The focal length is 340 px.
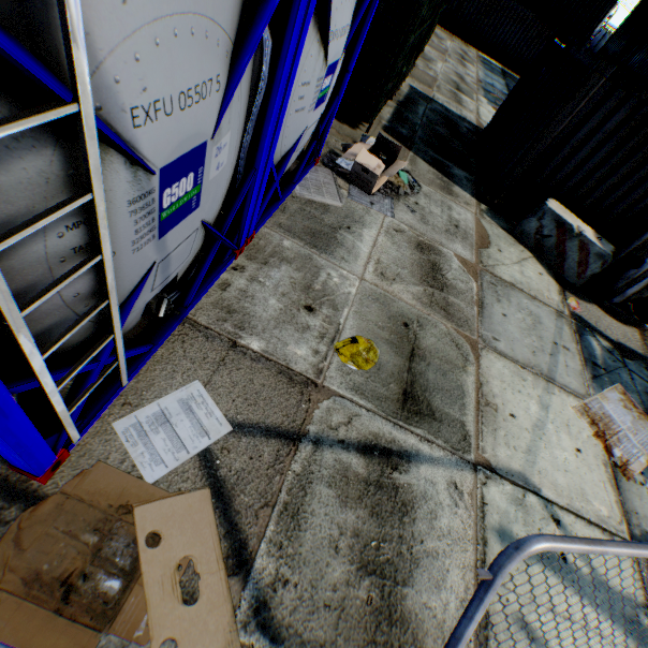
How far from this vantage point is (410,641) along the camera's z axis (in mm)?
2559

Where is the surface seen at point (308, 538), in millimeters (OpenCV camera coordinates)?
(-124, 1704, 2711)

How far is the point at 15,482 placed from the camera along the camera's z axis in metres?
2.27

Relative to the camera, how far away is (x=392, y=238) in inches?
228

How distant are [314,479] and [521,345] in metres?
4.09

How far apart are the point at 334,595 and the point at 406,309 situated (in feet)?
11.1

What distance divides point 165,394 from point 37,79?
2.39 meters

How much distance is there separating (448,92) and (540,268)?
33.6 ft

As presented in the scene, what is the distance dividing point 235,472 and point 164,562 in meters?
0.72

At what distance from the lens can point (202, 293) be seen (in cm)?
360

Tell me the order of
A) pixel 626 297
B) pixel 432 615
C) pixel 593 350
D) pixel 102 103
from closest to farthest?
pixel 102 103 < pixel 432 615 < pixel 593 350 < pixel 626 297

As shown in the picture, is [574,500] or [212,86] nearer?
[212,86]

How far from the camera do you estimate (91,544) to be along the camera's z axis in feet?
7.30

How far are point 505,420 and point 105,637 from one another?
169 inches

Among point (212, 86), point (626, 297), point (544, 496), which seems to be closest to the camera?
point (212, 86)

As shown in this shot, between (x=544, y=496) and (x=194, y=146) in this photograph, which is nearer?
(x=194, y=146)

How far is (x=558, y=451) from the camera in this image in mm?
4314

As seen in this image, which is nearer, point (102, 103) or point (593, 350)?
point (102, 103)

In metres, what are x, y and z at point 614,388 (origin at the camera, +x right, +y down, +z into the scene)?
(4.78, 1.08, 5.63)

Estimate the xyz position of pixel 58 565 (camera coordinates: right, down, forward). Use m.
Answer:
(-1.64, 1.50, 2.11)

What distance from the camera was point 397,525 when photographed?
3028mm

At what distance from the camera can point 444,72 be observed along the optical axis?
1576 cm

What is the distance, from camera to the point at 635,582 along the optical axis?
3.60 metres
